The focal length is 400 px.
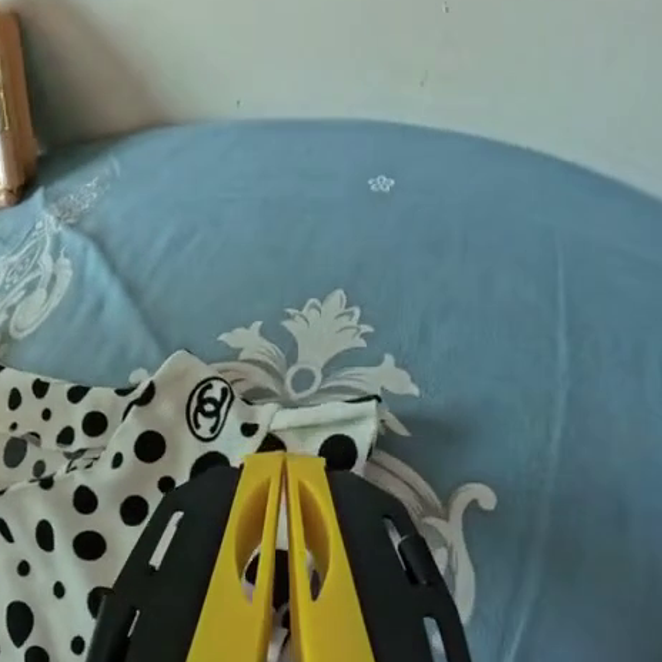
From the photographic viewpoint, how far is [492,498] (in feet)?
0.59

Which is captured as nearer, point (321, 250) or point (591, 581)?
point (591, 581)

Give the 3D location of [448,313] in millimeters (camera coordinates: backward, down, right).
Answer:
(-255, -14, 74)

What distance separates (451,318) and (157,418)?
188 millimetres

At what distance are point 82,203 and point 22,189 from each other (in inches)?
8.15

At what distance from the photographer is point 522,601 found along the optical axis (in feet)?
0.48

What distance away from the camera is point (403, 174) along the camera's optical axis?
1.164ft

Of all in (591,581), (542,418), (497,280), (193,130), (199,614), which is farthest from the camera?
(193,130)

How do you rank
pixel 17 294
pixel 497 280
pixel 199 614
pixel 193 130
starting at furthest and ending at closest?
pixel 193 130, pixel 17 294, pixel 497 280, pixel 199 614

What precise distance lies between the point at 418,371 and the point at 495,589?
125mm

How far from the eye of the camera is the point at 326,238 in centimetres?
31.0

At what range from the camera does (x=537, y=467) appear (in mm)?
189

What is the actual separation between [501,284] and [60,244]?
1.397 ft

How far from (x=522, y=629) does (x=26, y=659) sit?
0.909 feet

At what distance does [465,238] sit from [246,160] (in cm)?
24.0

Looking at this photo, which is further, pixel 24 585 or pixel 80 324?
pixel 80 324

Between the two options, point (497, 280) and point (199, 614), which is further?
point (497, 280)

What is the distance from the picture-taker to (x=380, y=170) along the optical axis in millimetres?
362

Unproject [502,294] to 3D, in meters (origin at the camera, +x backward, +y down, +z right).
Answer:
(-0.261, -0.029, 0.113)

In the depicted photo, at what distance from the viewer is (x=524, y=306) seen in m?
0.26

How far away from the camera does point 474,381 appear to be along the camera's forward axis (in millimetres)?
223

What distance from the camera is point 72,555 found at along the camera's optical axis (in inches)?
6.73

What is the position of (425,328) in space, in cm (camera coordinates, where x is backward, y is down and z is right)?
(-24.9, -0.3, 5.8)
